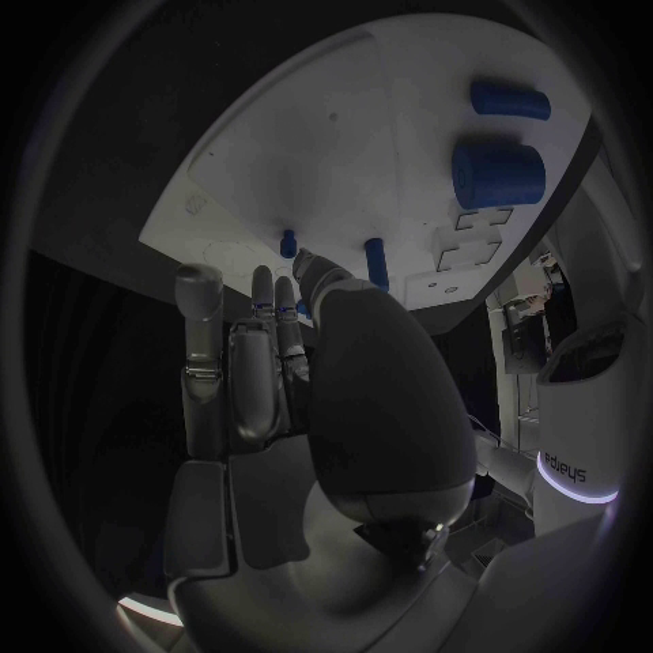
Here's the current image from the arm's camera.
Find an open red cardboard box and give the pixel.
Not in frame
For this image, is the peg @ (374, 263) less than 0.06 metres away from the camera?
No
Measure how far the spot at (287, 181) and the spot at (421, 250) are from each other.
Approximately 0.158 metres
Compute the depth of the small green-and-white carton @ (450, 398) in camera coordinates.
No small green-and-white carton in view
